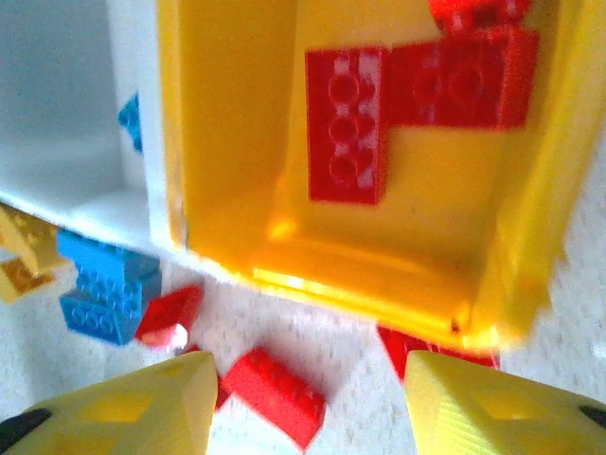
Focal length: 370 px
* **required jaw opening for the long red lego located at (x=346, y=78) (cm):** 3.1
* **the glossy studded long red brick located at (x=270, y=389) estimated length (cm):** 6.2
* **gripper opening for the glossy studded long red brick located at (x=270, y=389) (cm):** 2.9
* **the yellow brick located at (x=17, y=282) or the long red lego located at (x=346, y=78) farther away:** yellow brick
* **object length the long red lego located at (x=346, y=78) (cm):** 5.6
